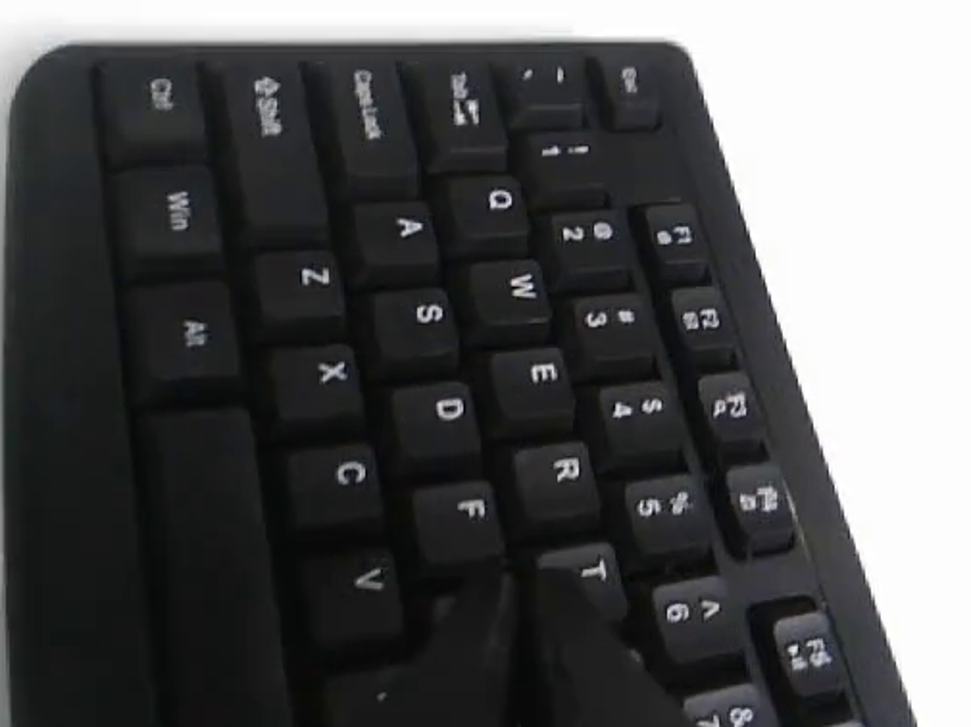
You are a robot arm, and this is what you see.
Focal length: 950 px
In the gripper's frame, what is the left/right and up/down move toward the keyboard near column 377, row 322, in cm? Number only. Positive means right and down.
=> -2.5, -3.1
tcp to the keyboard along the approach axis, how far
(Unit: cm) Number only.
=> 6.6
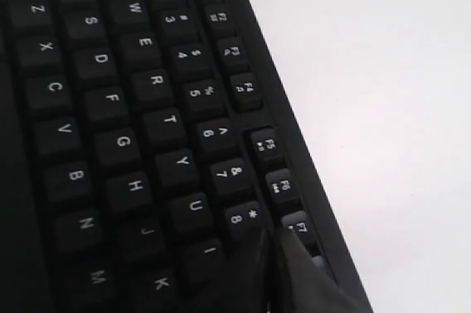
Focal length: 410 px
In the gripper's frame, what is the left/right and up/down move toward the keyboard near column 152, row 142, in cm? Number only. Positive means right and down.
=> -4.5, -2.5
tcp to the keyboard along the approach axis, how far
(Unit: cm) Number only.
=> 5.4
